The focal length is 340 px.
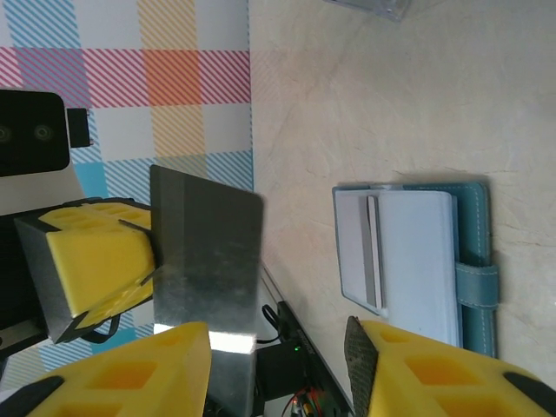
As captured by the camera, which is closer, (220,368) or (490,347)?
(220,368)

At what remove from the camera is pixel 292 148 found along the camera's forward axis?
414 mm

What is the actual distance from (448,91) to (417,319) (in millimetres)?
137

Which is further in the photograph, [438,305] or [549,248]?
[438,305]

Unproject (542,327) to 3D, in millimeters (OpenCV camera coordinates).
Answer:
(120, 53, 152)

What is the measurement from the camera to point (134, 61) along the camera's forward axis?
21.20 inches

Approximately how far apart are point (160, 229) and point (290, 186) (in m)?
0.318

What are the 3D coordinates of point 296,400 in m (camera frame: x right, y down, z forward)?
(0.030, 0.253, 0.449)

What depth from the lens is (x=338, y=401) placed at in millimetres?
363

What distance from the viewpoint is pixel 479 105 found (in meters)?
0.167

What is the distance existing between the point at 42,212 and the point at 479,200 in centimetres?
21.6

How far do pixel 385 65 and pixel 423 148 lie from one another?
0.067 m

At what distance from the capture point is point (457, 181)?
18.6 cm

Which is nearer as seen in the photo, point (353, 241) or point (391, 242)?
point (391, 242)

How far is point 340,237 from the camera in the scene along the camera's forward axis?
0.303m

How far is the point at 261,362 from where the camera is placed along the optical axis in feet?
1.356

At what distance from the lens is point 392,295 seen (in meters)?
0.240

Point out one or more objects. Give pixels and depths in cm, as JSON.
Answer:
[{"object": "dark card", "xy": [204, 261], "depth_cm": 11.7}]
